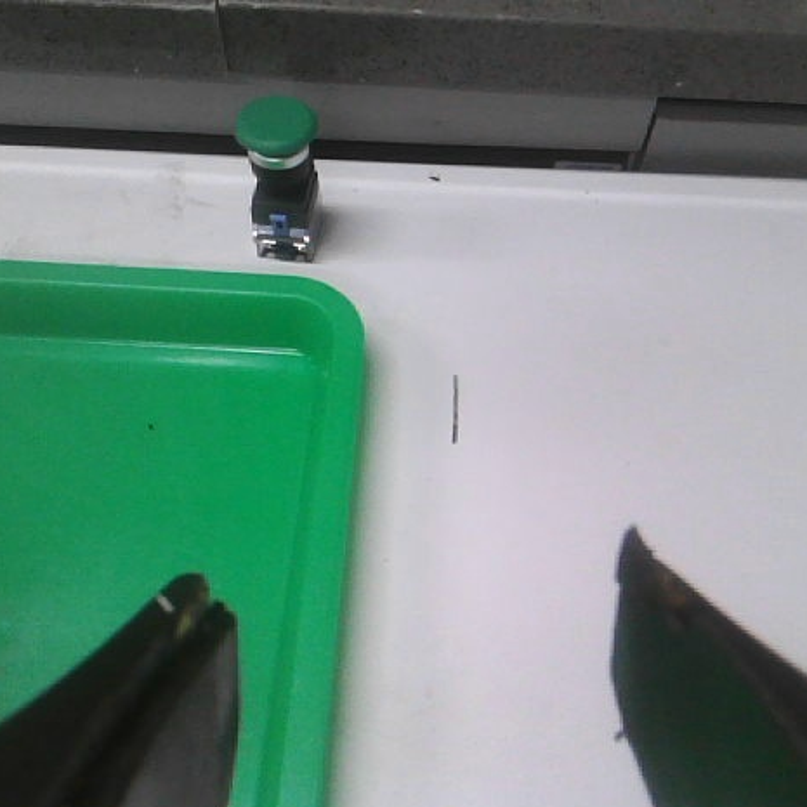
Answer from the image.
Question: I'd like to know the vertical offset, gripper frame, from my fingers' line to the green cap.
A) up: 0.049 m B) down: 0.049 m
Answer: A)

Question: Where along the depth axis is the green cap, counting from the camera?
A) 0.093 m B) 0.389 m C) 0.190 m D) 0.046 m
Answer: B)

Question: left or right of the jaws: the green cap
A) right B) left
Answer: B)

